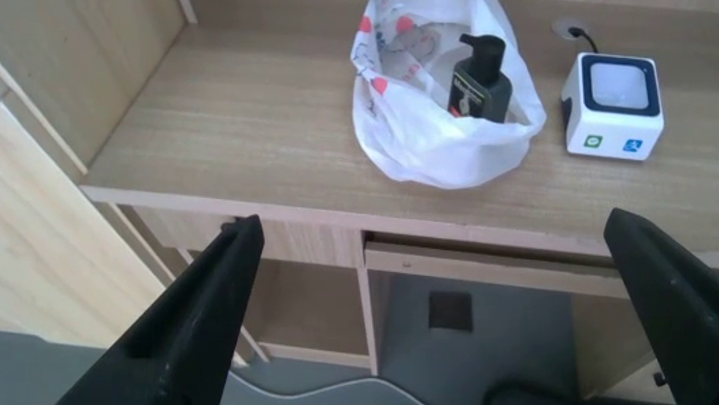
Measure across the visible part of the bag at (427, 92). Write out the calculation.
Real span: about 21.4 cm
Edges: (354, 92), (536, 92)
Span in pixels = 536 - 354 = 182 px
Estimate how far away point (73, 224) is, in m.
0.57
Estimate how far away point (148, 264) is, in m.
0.66
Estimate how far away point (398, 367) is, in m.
1.11
